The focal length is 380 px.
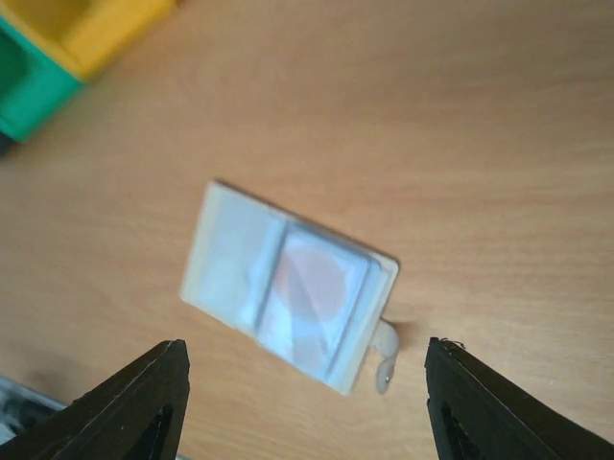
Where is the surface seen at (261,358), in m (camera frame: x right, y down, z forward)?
(-0.034, 0.104, 0.298)

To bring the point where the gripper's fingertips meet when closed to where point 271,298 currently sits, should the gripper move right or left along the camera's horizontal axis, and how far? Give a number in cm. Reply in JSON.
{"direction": "left", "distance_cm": 2.6}

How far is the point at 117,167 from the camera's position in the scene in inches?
13.97

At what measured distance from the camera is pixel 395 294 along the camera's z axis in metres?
0.242

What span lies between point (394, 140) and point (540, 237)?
0.097 metres

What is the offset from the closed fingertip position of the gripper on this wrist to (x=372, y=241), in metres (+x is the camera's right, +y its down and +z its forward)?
(0.044, -0.024, 0.150)

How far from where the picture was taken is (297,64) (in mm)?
257

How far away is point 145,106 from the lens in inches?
12.99

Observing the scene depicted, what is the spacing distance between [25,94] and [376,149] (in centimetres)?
31.9

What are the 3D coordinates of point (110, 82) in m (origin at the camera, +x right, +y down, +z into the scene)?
(-0.180, -0.134, 0.348)

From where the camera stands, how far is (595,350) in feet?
0.638

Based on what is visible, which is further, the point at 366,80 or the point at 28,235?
the point at 28,235

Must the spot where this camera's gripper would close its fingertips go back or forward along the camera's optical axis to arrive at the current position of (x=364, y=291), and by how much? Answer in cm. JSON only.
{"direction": "forward", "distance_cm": 15.4}

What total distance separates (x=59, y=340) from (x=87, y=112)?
264 mm

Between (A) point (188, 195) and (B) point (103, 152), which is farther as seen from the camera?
(B) point (103, 152)

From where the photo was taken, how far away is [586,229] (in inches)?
7.53

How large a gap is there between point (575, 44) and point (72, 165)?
16.80 inches

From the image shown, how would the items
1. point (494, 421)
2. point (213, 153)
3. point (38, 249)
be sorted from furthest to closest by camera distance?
point (38, 249)
point (213, 153)
point (494, 421)

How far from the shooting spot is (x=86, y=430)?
0.181ft

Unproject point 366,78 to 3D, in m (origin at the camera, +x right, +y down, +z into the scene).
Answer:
(0.039, -0.094, 0.236)

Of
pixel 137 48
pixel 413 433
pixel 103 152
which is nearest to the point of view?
pixel 413 433

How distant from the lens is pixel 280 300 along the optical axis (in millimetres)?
280

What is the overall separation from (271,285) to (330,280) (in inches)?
1.89

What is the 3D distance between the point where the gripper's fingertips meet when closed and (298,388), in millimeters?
208

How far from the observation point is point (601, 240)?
18.9cm

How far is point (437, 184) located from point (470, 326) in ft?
0.283

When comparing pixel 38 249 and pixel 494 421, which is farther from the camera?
pixel 38 249
